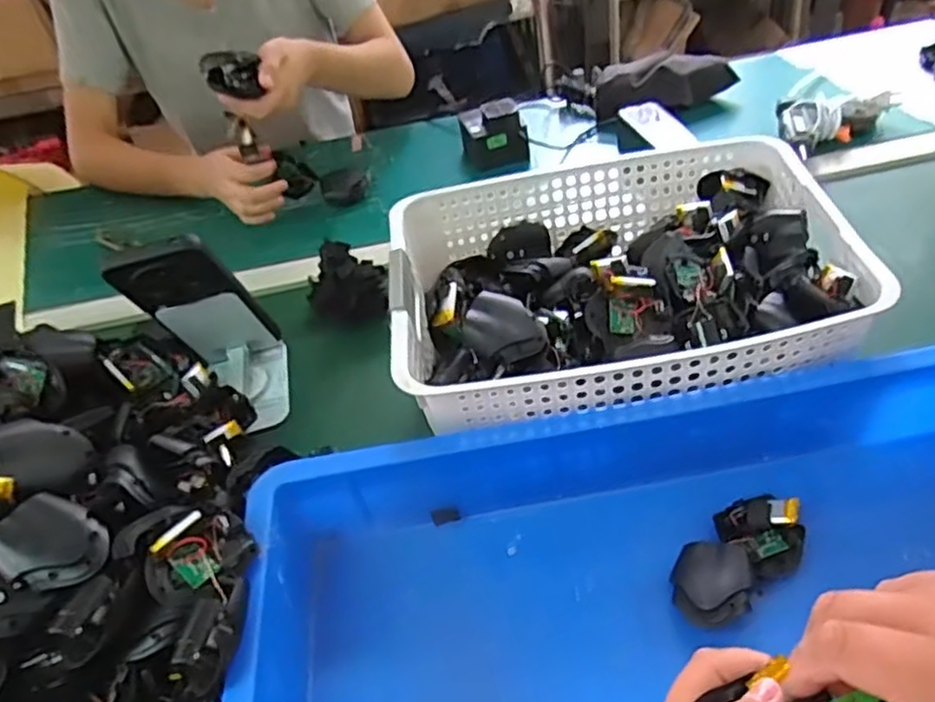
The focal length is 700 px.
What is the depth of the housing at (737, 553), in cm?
46.2
